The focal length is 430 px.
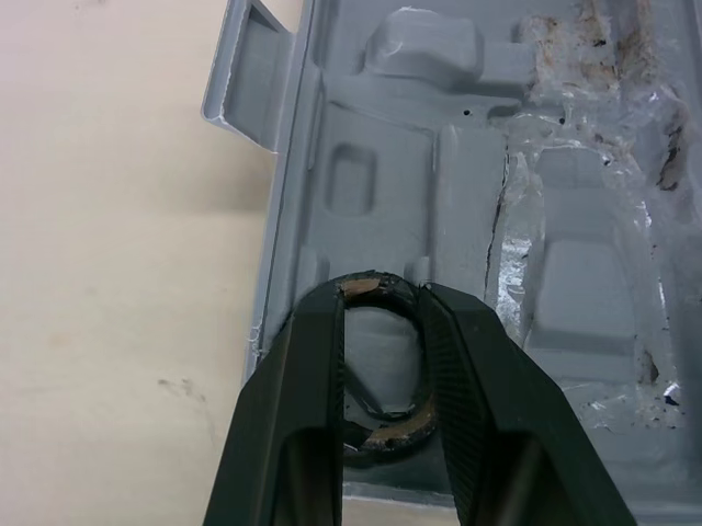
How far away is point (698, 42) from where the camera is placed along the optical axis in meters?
0.131

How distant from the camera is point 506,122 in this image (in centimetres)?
13.4

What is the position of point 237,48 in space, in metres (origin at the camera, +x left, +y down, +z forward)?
(0.028, -0.055, 0.110)

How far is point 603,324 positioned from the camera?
11.3 centimetres

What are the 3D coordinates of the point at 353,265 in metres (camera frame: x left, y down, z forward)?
(-0.002, 0.001, 0.119)

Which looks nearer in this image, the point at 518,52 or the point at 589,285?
the point at 589,285

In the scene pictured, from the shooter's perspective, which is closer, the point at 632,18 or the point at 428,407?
the point at 428,407

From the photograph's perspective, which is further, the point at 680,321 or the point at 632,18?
the point at 632,18

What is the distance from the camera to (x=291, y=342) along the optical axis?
0.072 m

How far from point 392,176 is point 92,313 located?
0.340 ft

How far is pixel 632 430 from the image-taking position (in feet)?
0.350

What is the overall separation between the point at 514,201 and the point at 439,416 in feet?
0.237

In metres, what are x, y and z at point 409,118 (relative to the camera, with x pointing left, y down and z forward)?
(-0.020, -0.046, 0.136)

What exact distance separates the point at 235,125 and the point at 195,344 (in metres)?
0.065

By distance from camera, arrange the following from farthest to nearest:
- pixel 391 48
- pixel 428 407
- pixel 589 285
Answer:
pixel 391 48, pixel 589 285, pixel 428 407

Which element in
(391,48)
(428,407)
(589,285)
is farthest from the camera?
(391,48)

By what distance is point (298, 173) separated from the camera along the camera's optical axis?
122mm

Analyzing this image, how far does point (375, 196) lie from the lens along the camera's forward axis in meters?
0.129

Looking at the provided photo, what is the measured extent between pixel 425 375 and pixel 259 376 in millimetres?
50

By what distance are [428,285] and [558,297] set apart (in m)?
0.042

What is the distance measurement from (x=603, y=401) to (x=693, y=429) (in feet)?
0.071

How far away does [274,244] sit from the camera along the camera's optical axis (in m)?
0.114

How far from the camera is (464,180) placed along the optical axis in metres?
0.124
